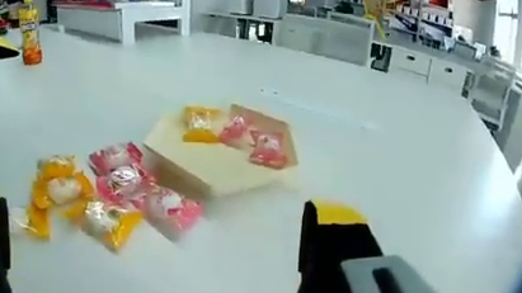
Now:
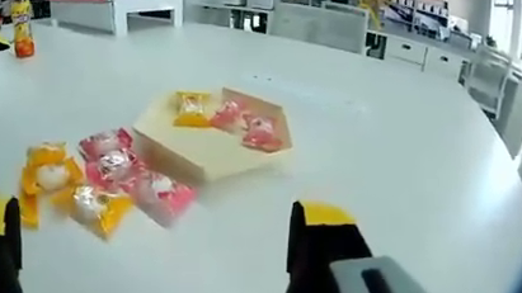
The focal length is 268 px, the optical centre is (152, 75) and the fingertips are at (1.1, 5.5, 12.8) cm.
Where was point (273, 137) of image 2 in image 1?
[280, 154]
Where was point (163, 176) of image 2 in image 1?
[172, 192]
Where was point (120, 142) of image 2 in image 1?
[130, 157]
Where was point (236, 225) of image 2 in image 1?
[243, 240]
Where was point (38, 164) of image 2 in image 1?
[49, 177]
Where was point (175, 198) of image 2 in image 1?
[184, 214]
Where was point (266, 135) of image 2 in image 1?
[272, 151]
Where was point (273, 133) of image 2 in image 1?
[280, 150]
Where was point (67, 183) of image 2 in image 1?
[78, 197]
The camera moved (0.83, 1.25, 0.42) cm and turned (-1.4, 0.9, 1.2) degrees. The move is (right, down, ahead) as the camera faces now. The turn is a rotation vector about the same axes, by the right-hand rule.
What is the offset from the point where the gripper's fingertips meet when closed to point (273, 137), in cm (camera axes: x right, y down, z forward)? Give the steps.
Match in image 1: (280, 154)
Lens distortion: too large to triangulate
Depth by eye ~ 30.9 cm
Right of the camera ~ 15.3 cm
Down from the camera ~ 7.9 cm
Offset = (right, down, depth) - fingertips = (15.3, 7.9, 30.9) - (1.1, 5.5, 12.8) = (14.2, 2.4, 18.1) cm
Would the fingertips close on that exact spot? no
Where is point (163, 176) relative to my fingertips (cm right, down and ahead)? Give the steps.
Match in image 1: (172, 192)
Lens distortion: small
With the camera's turn undone = (172, 192) rotated by (1.4, -0.9, -1.2) degrees = (170, 184)
Shift in y = 184 - 176 = 8 px, too small to triangulate
Depth by eye ~ 25.7 cm
Right of the camera ~ 1.1 cm
Down from the camera ~ 10.2 cm
Offset = (right, down, depth) - fingertips = (1.1, 10.2, 25.7) - (1.1, 5.5, 12.8) = (0.0, 4.7, 12.9) cm
Would the fingertips close on that exact spot? no
